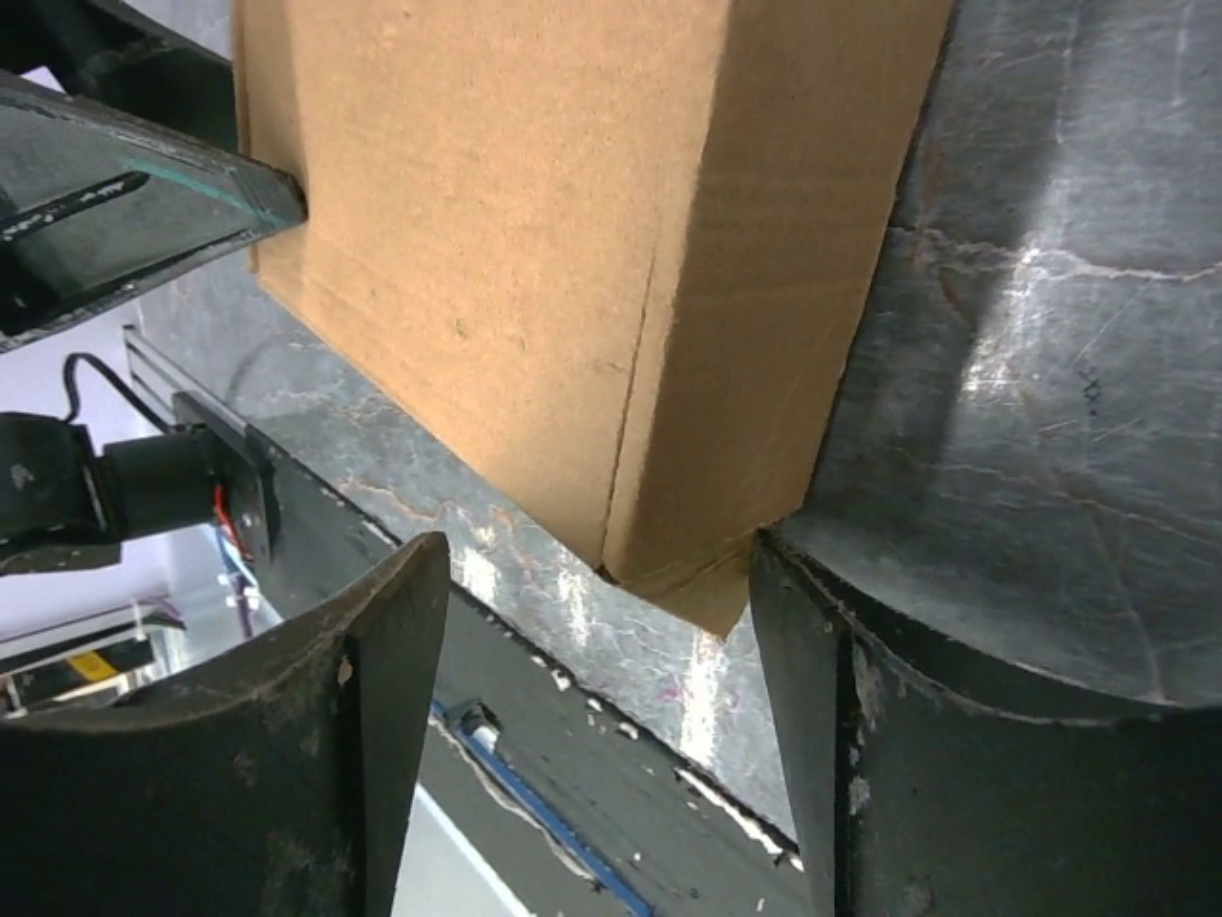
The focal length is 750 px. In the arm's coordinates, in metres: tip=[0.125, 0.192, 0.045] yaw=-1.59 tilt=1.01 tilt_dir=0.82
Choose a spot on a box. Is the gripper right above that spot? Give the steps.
Box: pixel (516, 230)
Spot straight below the gripper: (719, 509)
Error right in the image ≈ 0.000 m
Error up in the image ≈ 0.061 m
Image right, in the arm's axes = (cos(yaw), sin(yaw)) = (cos(-1.59), sin(-1.59)) = (-0.019, -1.000)
Image up, in the arm's axes = (-sin(yaw), cos(yaw)) = (1.000, -0.019)
Move = error right * image right + error up * image up = 0.000 * (-0.019, -1.000) + 0.061 * (1.000, -0.019) = (0.061, -0.001) m
New position = tip + move = (0.125, 0.192) + (0.061, -0.001) = (0.186, 0.191) m
Length of the move = sqrt(0.061^2 + (-0.001)^2) = 0.061 m
Lined up (within 0.02 m)? 0.061 >= 0.02, so no
